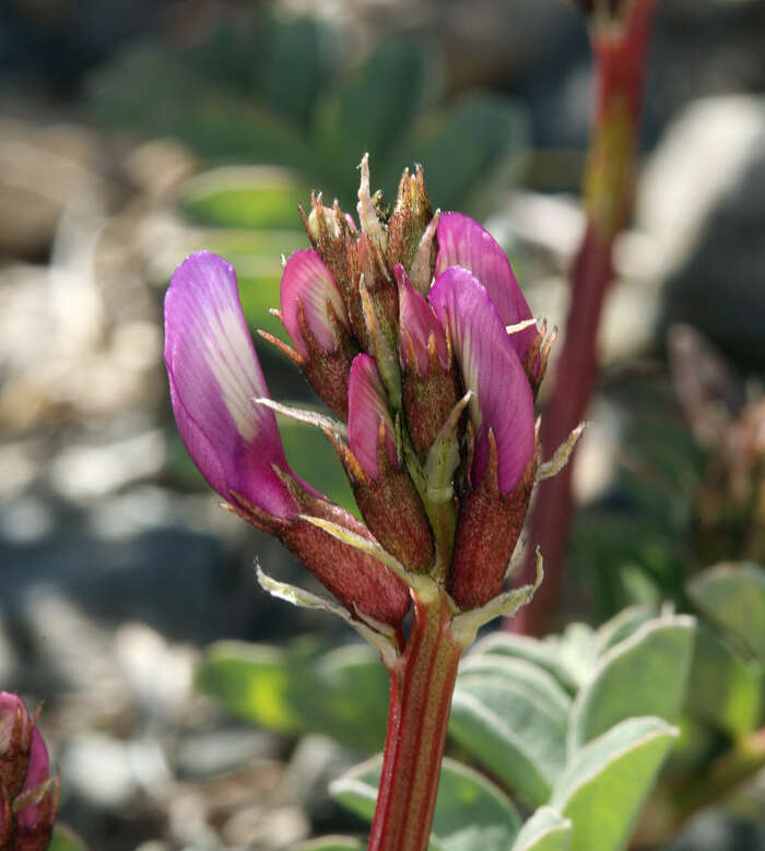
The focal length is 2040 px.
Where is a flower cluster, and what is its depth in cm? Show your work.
Location: (385, 390)
Endpoints: (303, 213), (457, 610)
Span in pixels = √((457 - 303)² + (610 - 213)²) = 426 px
Physical span ≈ 2.3 cm
Distance from the camera = focal length · physical span / span in pixels = 2040 · 2.3 / 426 = 11.0 cm
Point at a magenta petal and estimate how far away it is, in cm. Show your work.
Location: (220, 385)
Endpoints: (187, 260), (255, 505)
Span in pixels = √((255 - 187)² + (505 - 260)²) = 254 px
Physical span ≈ 1.4 cm
Distance from the camera = focal length · physical span / span in pixels = 2040 · 1.4 / 254 = 11.2 cm
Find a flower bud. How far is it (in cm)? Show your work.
Location: (383, 471)
Endpoints: (356, 357), (413, 569)
Span in pixels = √((413 - 356)² + (569 - 357)²) = 220 px
Physical span ≈ 1.2 cm
Distance from the camera = focal length · physical span / span in pixels = 2040 · 1.2 / 220 = 11.1 cm
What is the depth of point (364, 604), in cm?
11.2
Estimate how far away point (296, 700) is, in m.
0.16
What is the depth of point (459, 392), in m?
0.11
